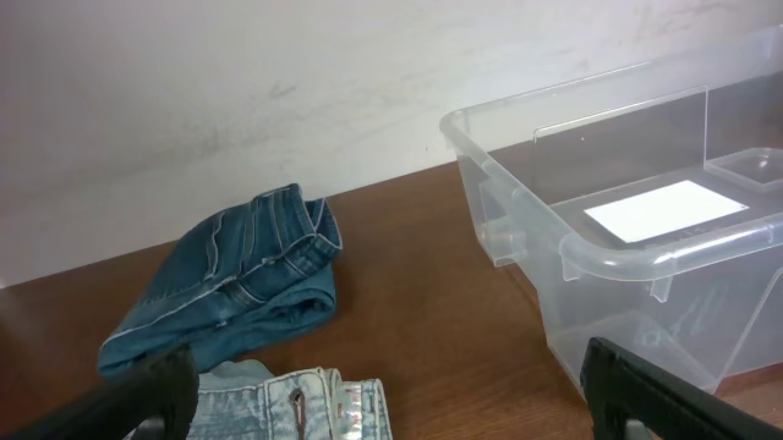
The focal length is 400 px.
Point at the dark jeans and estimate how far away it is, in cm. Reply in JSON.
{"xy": [240, 292], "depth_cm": 35.6}
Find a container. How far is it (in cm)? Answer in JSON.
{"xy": [569, 147], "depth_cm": 41.6}
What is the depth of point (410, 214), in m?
0.520
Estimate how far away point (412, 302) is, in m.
0.372
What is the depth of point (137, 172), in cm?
56.7
